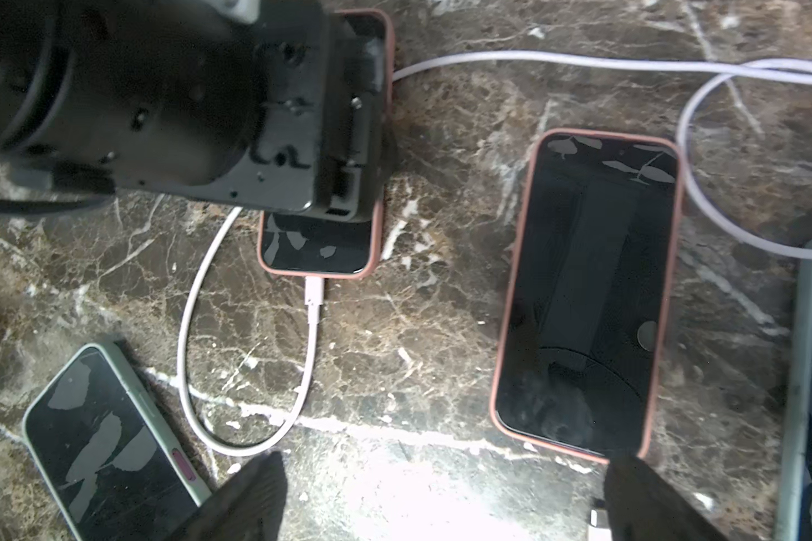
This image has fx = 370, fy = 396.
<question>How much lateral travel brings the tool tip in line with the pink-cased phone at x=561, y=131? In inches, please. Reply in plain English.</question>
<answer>Close to 2.5 inches to the right.</answer>
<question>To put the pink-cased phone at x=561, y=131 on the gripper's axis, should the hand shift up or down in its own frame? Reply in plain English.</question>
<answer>To aim directly at the pink-cased phone at x=561, y=131, the end effector must shift, in its own frame, up.</answer>
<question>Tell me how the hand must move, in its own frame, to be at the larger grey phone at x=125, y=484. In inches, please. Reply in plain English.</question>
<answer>The gripper should go 7.3 inches to the left, 4.8 inches down and 3.0 inches forward.</answer>
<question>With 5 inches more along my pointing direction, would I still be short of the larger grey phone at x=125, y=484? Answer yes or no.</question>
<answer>no</answer>
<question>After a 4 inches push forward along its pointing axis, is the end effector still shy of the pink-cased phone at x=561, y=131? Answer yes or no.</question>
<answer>yes</answer>
